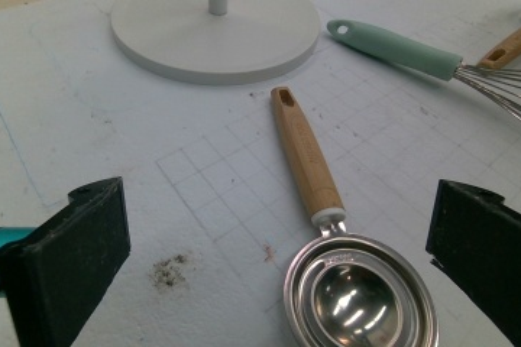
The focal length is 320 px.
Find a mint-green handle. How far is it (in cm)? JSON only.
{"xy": [371, 39], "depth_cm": 29.3}
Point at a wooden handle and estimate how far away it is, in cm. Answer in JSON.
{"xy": [317, 188], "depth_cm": 18.6}
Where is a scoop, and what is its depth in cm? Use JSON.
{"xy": [358, 300], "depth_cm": 15.9}
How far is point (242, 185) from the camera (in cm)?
20.7
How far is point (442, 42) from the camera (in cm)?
33.5
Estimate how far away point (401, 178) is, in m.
0.22
